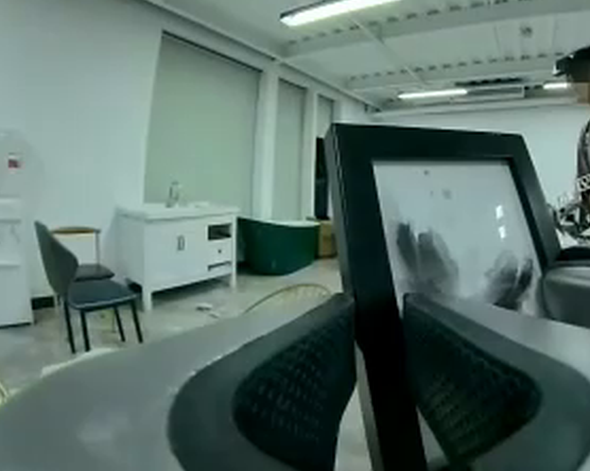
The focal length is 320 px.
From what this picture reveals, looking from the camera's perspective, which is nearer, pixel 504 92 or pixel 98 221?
pixel 98 221

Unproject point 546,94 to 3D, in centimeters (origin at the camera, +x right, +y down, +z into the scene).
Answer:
(337.2, -175.2, 316.0)

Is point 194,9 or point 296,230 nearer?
point 194,9

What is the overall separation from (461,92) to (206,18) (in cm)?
339.8

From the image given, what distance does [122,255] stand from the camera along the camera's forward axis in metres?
2.680

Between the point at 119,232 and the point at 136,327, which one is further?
the point at 119,232

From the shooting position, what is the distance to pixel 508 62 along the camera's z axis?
124.11 inches

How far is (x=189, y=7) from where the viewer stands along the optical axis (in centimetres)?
249.5

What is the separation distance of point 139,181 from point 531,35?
4.355 m

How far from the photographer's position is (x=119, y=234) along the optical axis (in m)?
2.667

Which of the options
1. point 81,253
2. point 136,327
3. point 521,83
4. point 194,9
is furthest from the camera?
point 521,83

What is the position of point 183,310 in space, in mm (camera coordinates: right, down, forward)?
(-873, 606, 2624)

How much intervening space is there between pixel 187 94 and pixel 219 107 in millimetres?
428

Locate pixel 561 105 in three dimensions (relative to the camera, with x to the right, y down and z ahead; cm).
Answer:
(354.2, -157.3, 308.4)

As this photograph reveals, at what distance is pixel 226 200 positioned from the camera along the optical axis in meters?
3.708

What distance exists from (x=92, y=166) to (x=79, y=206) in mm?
328

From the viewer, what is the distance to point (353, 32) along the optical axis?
2.948 meters

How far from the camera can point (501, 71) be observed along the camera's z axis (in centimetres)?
323.4

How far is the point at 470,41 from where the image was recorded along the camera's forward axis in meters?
2.850

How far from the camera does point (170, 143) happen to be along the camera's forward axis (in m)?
3.047

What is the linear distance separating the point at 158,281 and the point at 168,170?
3.590ft

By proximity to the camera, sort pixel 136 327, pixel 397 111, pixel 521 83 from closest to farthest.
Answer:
pixel 136 327, pixel 521 83, pixel 397 111

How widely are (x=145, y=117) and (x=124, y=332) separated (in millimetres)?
1753
